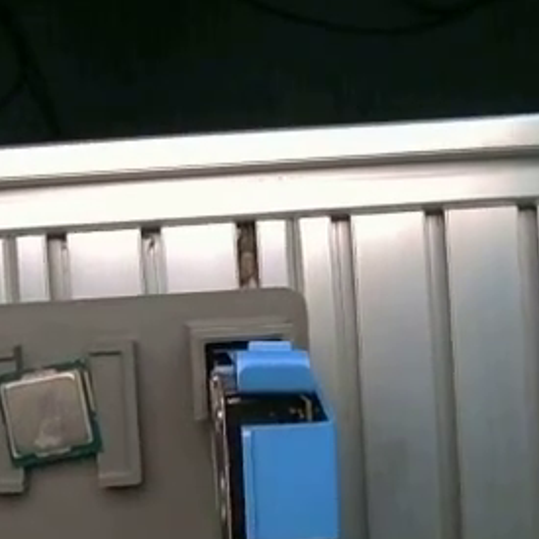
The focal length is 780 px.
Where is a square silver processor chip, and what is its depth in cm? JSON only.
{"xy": [46, 402], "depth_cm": 30.7}
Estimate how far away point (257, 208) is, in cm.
32.7
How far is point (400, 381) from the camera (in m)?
0.329
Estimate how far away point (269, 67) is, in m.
1.121
